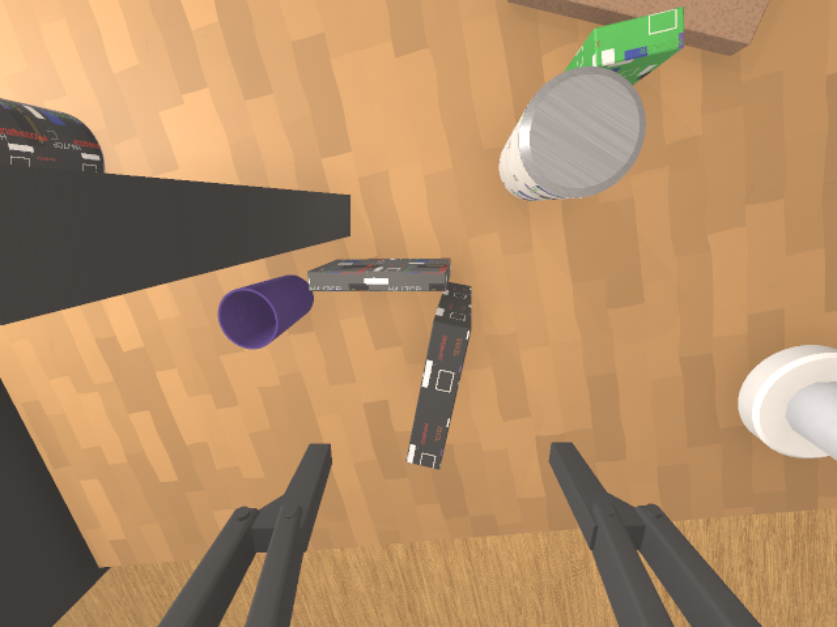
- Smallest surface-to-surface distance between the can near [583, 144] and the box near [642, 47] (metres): 0.018 m
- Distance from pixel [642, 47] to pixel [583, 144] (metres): 0.087 m
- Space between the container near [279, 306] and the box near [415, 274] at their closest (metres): 0.026 m
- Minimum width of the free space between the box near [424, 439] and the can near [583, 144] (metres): 0.078 m
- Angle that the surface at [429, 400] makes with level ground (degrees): 0 deg
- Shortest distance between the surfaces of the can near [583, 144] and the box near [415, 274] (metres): 0.068 m
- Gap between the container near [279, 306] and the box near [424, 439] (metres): 0.109 m
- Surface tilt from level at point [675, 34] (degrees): 1 deg
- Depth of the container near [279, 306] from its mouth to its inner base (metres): 0.067 m
